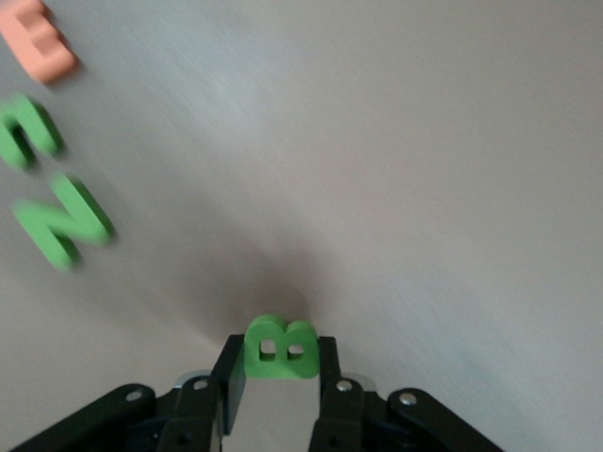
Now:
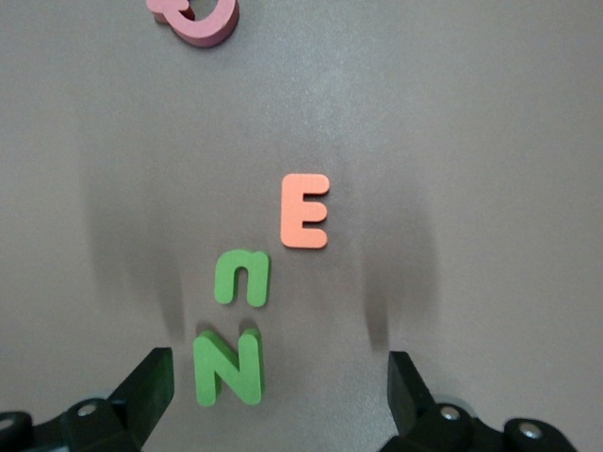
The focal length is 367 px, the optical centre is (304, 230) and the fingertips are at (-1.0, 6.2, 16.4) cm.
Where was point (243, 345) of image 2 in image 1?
[64, 196]
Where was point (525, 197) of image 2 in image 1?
out of view
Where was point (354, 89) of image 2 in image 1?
out of view
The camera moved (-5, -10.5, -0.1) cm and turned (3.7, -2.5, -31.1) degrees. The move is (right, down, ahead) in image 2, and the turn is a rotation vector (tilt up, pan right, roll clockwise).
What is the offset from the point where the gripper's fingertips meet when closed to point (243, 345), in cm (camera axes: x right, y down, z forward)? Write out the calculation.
Same point in image 1: (64, 196)
Lens distortion: small
With the camera's turn undone = (64, 196) rotated by (-3.7, 2.5, 31.1) degrees = (132, 109)
Disparity in y = 109 - 345 = -236 px
Pixels from centre = 109 - 230 = -121 px
Depth = (focal length · move down - pixels from centre · move ahead) / disparity = (367 · (-10.5) - (-121) · (-0.1)) / (-236) = (-3853.5 - 12.1) / (-236) = -3865.6 / (-236) = 16.4 cm
Right of the camera = (x - centre x) · depth / focal length = (243 - 304) · 16.4 / 367 = -2.7 cm
Down from the camera = (y - centre y) · depth / focal length = (345 - 230) · 16.4 / 367 = 5.1 cm
Offset = (right, down, depth) - fingertips = (-2.7, 5.1, 16.4) - (-1.0, 6.2, 16.4) = (-1.7, -1.1, 0.0) cm
If I closed now, would that point be between the fingertips? maybe
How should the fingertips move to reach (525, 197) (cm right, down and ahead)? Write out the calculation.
Same point in image 1: out of view, so can't triangulate
Depth by eye ≈ 16.0 cm
Right of the camera = (x - centre x) · depth / focal length = (525 - 304) · 16.0 / 367 = 9.6 cm
Down from the camera = (y - centre y) · depth / focal length = (197 - 230) · 16.0 / 367 = -1.4 cm
Offset = (right, down, depth) - fingertips = (9.6, -1.4, 16.0) - (-1.0, 6.2, 16.4) = (10.6, -7.6, -0.4) cm
If I closed now, would that point be between the fingertips? no
